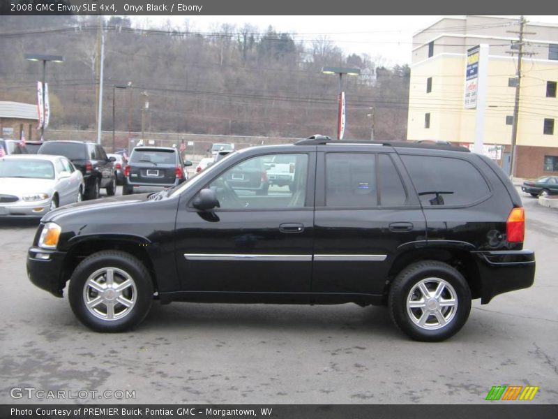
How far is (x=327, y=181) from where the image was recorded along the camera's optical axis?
18.6 feet

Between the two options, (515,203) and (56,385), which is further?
(515,203)

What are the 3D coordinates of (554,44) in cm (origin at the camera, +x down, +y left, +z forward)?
(-1676, -2796, 6022)

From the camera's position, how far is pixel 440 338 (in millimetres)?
5656

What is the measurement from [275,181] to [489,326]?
283cm

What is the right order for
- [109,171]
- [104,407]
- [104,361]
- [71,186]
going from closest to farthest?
[104,407] < [104,361] < [71,186] < [109,171]

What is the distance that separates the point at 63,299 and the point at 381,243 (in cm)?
374

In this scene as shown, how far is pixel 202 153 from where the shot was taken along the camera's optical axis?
7606cm

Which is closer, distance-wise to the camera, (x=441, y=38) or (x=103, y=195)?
(x=103, y=195)

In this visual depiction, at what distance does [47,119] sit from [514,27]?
1955 inches

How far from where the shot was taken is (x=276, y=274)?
5.52 metres

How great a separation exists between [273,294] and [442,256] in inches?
67.0

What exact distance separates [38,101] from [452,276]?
3375 cm

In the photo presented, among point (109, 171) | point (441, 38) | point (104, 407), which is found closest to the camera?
point (104, 407)

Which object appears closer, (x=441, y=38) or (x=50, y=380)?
(x=50, y=380)

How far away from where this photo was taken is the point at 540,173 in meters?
59.6

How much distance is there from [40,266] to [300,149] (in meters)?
2.72

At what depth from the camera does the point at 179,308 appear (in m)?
6.62

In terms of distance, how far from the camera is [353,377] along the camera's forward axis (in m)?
4.73

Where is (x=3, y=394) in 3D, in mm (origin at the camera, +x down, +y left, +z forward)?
(1301, 1941, 4180)

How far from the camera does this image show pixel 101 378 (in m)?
4.52

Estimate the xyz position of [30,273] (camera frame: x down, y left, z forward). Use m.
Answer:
(0.61, 2.38, 5.68)

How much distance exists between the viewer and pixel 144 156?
56.7 feet
